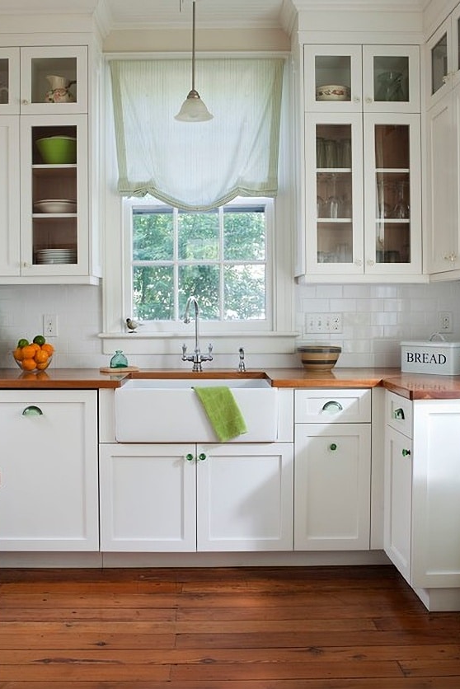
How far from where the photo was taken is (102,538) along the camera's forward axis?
2.98 metres

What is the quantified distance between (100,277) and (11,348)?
0.61m

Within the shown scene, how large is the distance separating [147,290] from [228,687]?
2084 mm

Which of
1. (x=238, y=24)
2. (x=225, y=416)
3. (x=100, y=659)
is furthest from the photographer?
(x=238, y=24)

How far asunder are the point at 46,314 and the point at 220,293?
0.94 m

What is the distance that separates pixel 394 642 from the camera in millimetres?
2399

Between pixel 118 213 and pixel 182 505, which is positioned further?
pixel 118 213

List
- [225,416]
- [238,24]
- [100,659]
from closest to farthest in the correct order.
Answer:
[100,659] → [225,416] → [238,24]

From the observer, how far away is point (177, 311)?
3603 millimetres

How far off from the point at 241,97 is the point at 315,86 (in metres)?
0.44

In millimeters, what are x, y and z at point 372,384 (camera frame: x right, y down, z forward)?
(626, 175, 2928)

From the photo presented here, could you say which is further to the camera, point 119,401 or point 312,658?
point 119,401

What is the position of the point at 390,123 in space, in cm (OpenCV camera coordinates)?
(78, -108, 322)

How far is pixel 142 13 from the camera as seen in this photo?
3.37 meters

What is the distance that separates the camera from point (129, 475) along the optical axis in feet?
9.69

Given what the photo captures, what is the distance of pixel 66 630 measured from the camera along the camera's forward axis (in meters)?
2.49

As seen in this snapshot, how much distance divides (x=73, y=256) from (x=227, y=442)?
1195 millimetres

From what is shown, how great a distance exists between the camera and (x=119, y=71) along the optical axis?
3490 mm

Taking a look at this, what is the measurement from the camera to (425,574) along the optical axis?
257cm

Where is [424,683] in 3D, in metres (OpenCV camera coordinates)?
(0.62, 1.08, 2.13)

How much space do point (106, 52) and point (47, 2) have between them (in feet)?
1.40

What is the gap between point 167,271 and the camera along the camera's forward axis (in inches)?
142

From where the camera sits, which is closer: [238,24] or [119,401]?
[119,401]
